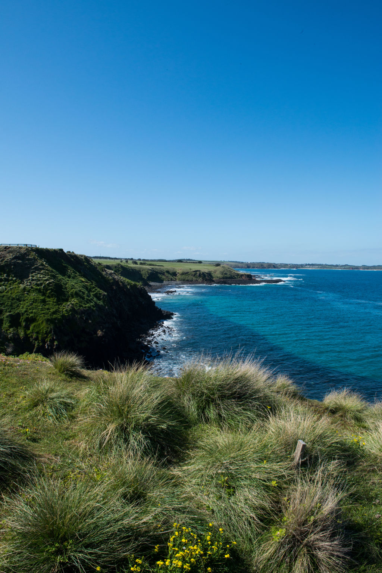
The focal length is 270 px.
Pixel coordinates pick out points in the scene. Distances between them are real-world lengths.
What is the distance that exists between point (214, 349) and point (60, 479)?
927 inches

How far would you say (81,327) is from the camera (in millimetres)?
23062

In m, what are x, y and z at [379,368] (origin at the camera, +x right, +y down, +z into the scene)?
(16.52, 7.22, 23.80)

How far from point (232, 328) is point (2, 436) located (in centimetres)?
3216

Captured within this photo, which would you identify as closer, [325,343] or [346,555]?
[346,555]

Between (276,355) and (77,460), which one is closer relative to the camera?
(77,460)

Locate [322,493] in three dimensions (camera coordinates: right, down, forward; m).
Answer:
(2.08, 3.28, 4.30)

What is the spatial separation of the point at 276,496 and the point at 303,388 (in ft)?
45.3

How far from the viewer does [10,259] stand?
2561 cm

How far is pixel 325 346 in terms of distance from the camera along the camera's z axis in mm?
29688

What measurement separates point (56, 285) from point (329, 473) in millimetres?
25741

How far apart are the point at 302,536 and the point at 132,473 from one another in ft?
8.75

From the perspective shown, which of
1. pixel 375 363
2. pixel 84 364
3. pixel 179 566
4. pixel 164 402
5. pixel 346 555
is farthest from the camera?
pixel 375 363

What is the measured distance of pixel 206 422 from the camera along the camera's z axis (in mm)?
7188

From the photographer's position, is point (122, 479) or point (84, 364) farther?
point (84, 364)

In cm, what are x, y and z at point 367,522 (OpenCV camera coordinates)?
(289, 386, 445)

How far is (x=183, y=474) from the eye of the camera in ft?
16.3

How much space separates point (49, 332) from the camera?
65.0ft

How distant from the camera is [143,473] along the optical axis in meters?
4.50

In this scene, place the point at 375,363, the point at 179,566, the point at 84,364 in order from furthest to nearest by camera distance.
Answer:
the point at 375,363
the point at 84,364
the point at 179,566

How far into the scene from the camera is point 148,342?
30.2 metres

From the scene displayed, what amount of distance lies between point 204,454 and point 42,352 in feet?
56.6

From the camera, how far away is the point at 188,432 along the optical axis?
21.8ft
